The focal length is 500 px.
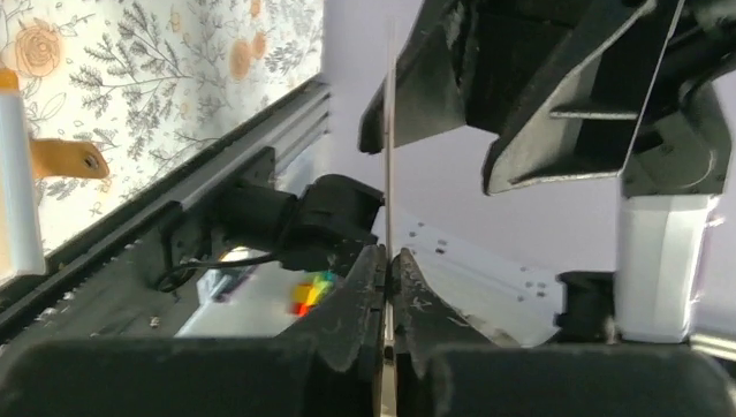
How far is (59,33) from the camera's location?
0.27 metres

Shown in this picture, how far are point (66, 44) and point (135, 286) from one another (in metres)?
0.18

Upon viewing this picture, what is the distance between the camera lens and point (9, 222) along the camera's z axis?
0.806ft

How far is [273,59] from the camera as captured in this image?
0.54 m

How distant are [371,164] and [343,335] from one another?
0.72 metres

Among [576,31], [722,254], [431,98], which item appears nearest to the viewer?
[576,31]

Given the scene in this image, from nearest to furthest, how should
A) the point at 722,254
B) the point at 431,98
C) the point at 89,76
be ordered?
the point at 431,98 → the point at 89,76 → the point at 722,254

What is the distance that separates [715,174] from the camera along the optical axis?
0.28 meters

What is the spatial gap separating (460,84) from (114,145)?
0.24 m

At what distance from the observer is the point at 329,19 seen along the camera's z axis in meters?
0.69

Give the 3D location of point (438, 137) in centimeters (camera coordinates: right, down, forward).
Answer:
(10.7, -10.7, 74.0)

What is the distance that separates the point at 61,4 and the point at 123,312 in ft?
0.71

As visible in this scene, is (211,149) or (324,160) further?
(324,160)

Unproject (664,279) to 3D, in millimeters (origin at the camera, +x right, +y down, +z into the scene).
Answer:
(223, 54, 362)

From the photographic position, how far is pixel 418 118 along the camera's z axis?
0.19 m

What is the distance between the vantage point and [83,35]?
28.9 cm

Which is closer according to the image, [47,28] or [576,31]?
[576,31]

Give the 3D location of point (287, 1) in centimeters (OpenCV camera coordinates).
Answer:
(-8.9, -22.8, 54.3)

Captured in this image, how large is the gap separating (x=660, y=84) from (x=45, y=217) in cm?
35.4

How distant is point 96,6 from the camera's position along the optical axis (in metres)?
0.29

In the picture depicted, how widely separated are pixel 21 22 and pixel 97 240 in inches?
5.76

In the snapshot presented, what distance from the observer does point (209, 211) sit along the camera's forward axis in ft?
1.50

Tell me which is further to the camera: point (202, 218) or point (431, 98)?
point (202, 218)
